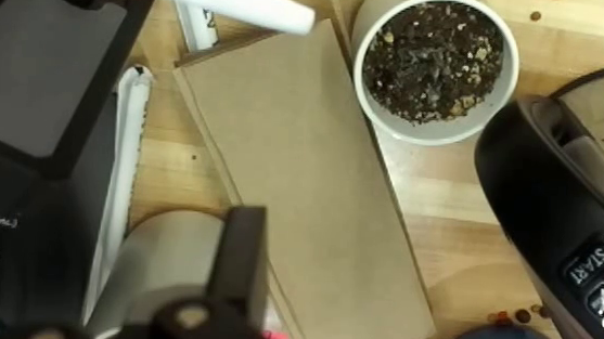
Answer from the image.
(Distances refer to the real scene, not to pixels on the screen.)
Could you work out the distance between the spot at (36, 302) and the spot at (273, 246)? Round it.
About 0.15 m.
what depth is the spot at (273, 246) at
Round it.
About 0.47 m.
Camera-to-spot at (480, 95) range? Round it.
About 0.40 m.
